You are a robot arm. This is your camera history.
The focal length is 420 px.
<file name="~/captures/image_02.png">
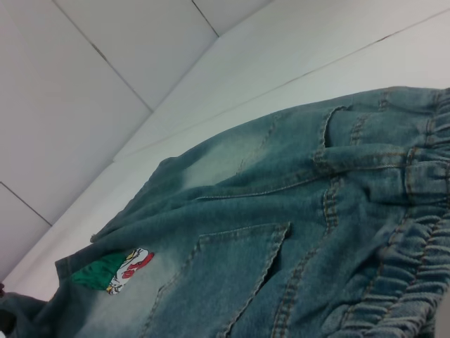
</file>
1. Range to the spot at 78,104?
That's 101.1 centimetres.
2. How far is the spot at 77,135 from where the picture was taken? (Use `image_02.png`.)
100.3 centimetres.
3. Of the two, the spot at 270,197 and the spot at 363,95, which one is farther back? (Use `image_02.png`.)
It would be the spot at 363,95.
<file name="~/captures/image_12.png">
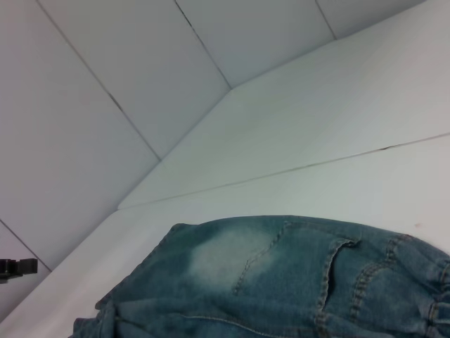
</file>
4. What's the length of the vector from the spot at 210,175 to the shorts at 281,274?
About 45.9 centimetres, straight-line.
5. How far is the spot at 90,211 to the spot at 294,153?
I get 56.5 centimetres.
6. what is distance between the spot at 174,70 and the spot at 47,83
Straight line: 36.5 centimetres.
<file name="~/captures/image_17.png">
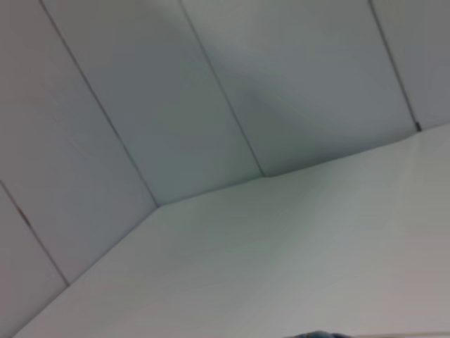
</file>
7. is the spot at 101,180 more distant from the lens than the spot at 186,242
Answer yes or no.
yes
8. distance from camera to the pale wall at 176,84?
Close to 108.4 centimetres.
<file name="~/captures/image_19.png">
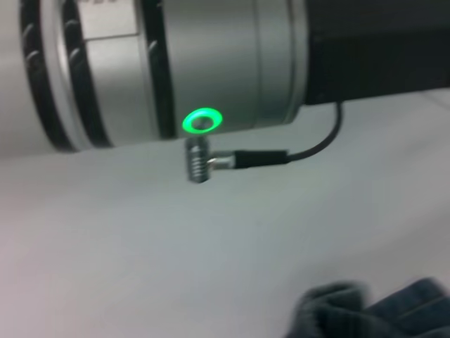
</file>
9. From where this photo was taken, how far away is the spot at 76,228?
It's about 46.6 centimetres away.
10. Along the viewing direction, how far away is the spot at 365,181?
Depth: 41.2 centimetres.
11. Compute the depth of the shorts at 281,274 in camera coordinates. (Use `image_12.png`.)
That's 39.9 centimetres.
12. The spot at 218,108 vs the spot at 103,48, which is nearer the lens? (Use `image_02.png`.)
I'd say the spot at 218,108.
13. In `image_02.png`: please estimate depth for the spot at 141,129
It's 108.6 centimetres away.
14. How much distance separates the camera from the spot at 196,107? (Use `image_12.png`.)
Close to 127.2 centimetres.
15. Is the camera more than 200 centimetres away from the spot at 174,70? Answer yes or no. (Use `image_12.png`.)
no
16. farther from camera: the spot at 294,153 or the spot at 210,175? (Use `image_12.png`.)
The spot at 210,175 lies farther out.
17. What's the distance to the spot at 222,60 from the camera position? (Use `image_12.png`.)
Depth: 130.6 centimetres.
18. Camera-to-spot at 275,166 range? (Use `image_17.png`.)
107.8 centimetres or so.
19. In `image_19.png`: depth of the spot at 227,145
Estimated at 50.4 centimetres.
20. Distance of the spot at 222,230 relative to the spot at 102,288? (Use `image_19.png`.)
Best guess: 12.3 centimetres.
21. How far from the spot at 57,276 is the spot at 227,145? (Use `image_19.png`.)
approx 22.9 centimetres
